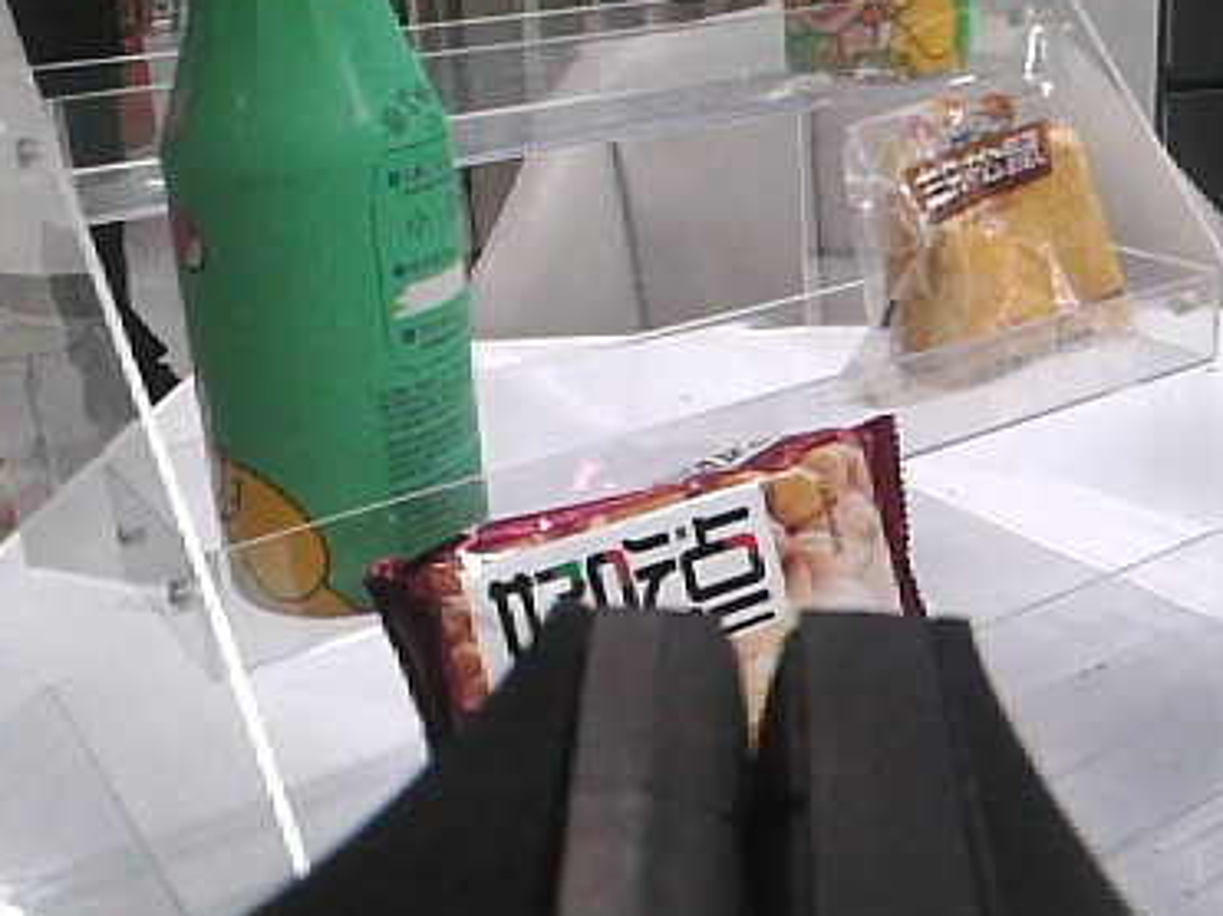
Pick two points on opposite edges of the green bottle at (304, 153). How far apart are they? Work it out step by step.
Actual size ≈ 6.2 cm
Endpoints: (164, 172), (445, 134)
Size in pixels = √((445 − 164)² + (172 − 134)²) = 284 px
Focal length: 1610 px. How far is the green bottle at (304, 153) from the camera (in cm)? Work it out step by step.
Depth = focal length × actual size / size in pixels = 1610 × 6.2 / 284 = 35.1 cm
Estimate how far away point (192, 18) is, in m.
0.362
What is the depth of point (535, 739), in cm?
9.6
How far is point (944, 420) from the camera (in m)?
0.483
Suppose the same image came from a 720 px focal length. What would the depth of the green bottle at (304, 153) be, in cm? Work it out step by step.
Depth = focal length × actual size / size in pixels = 720 × 6.2 / 284 = 15.7 cm
